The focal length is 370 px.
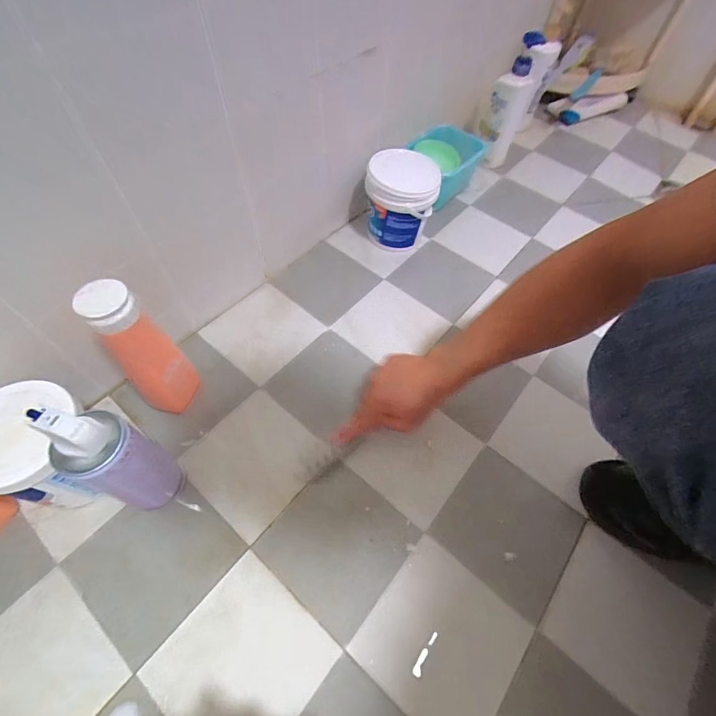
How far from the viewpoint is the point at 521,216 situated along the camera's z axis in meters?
0.82

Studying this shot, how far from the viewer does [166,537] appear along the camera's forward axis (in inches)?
17.55

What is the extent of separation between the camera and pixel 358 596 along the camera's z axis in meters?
0.42

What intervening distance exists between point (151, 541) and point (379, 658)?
28.9cm

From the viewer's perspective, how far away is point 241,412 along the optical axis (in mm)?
531

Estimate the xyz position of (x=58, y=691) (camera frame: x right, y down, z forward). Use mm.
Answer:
(-297, 332, 371)

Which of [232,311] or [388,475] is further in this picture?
[232,311]

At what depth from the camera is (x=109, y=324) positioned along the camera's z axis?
36.5 centimetres

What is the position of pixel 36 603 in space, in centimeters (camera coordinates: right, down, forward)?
(-34.6, 26.4, 40.3)

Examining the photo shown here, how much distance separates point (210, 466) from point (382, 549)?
0.24m

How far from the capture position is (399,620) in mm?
417

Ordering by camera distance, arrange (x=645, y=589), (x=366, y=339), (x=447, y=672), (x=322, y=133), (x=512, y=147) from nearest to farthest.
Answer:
(x=447, y=672), (x=645, y=589), (x=366, y=339), (x=322, y=133), (x=512, y=147)

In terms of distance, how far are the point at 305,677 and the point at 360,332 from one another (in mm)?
443

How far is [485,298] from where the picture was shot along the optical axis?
685 millimetres

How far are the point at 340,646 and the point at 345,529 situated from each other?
0.373 ft

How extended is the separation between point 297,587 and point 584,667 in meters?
0.32

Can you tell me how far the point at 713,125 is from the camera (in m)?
1.04

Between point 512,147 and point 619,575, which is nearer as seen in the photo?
point 619,575

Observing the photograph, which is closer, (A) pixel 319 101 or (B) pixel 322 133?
(A) pixel 319 101

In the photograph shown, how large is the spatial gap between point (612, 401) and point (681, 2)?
1.29m

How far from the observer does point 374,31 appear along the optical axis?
487 millimetres

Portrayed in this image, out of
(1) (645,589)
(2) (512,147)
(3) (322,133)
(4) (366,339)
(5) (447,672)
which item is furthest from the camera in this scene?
(2) (512,147)

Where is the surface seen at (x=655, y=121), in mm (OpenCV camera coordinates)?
(845, -672, 1061)
